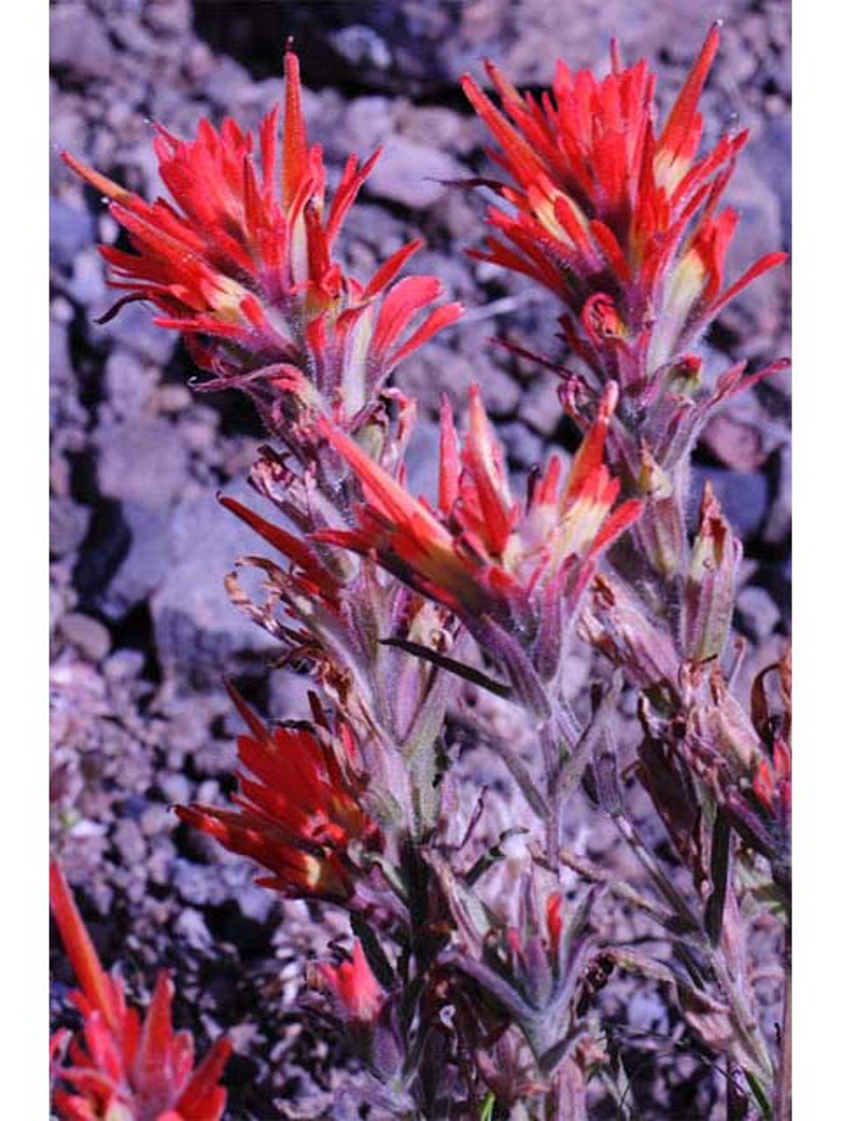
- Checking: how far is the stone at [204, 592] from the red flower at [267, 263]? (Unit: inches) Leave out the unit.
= 4.8
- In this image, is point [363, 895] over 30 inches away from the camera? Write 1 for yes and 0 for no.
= 0
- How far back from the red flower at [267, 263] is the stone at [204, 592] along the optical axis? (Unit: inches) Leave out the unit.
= 4.4
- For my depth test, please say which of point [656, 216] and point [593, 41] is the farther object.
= point [593, 41]
